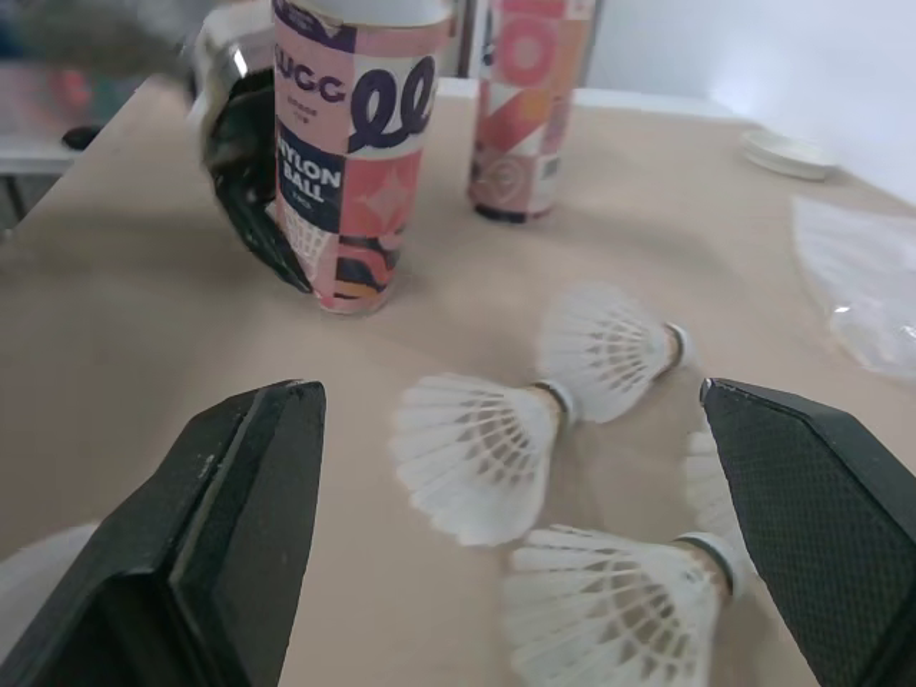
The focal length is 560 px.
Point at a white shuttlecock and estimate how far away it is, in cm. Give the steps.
Pixel: (606, 611)
Endpoints: (507, 606), (723, 606)
Size in the image = 723 − 507 = 216 px
Real size ≈ 6.6 cm
Depth = focal length × real size ÷ size in the image = 560 × 6.6 ÷ 216 = 17.1 cm
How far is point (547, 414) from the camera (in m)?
0.22
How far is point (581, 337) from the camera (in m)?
0.28
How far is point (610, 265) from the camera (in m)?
0.38
